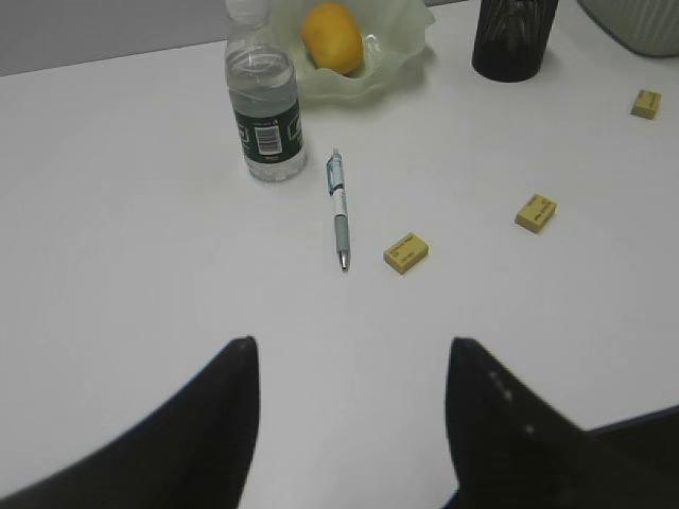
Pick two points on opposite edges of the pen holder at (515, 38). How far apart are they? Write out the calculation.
True span ~ 7.7 cm
Opposite edges: (477, 32), (547, 44)
Span in pixels = sqrt((547 - 477)**2 + (44 - 32)**2) = 71 px
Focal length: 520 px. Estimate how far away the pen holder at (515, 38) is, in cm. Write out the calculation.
Depth = focal length * true span / span in pixels = 520 * 7.7 / 71 = 56.4 cm
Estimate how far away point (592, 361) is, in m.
0.369
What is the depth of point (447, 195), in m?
0.480
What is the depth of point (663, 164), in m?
0.492
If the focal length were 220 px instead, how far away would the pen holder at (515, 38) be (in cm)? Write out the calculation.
Depth = focal length * true span / span in pixels = 220 * 7.7 / 71 = 23.9 cm
